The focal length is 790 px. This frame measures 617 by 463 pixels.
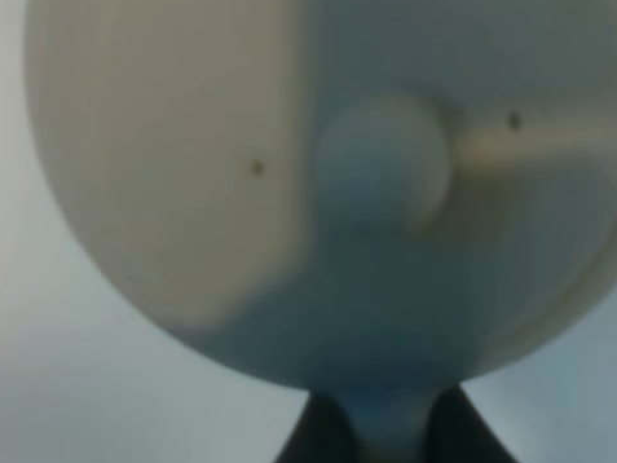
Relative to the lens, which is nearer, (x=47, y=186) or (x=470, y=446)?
(x=470, y=446)

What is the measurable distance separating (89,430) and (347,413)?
0.174m

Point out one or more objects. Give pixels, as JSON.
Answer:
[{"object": "teapot", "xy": [362, 144]}]

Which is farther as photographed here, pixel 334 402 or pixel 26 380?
pixel 26 380

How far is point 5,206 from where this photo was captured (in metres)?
0.236

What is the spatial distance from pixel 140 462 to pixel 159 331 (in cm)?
4.6

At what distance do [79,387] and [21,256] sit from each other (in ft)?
0.151

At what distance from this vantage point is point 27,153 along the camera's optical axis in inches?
9.16

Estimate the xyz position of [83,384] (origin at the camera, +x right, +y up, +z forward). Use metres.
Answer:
(-0.071, -0.048, 0.255)

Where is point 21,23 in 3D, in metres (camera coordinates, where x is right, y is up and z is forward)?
(-0.078, 0.057, 0.220)

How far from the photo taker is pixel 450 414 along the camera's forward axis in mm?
104

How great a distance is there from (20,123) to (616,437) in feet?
0.785

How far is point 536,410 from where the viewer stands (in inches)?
11.44

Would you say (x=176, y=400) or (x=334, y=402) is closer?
(x=334, y=402)

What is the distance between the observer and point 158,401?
0.261 meters

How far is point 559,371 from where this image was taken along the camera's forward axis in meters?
0.288

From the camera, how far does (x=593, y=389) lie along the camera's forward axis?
0.293m

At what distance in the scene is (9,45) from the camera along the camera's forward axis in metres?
0.223
